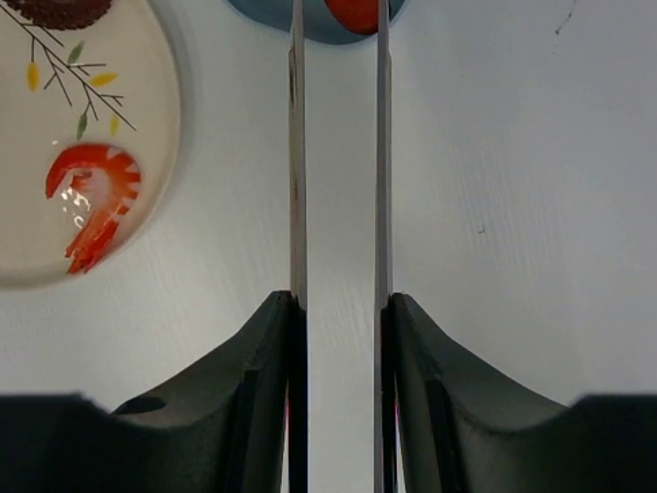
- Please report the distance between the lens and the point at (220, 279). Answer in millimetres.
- about 324 mm
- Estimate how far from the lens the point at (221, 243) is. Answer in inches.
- about 12.5 in
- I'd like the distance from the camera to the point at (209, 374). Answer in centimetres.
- about 9.0 cm
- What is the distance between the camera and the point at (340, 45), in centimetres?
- about 29.1 cm
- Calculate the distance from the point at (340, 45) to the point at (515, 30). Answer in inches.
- about 3.9 in
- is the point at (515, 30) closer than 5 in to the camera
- no
